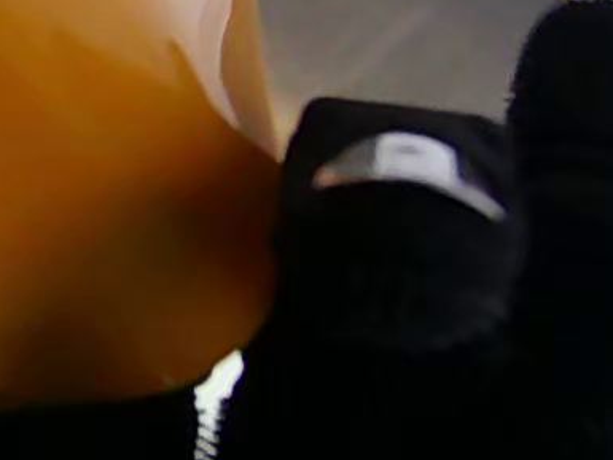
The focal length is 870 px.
**Question:** Estimate depth: the surface at <475, 7>. In m, please.
**Answer:** 0.507 m

**Question:** what is distance of the surface at <448, 212> to the camera
In m, please.
**Answer:** 0.088 m

**Question:** Is the surface at <392, 38> less than 0.4 m out from the lens? Write 1 for yes and 0 for no.
**Answer:** 0

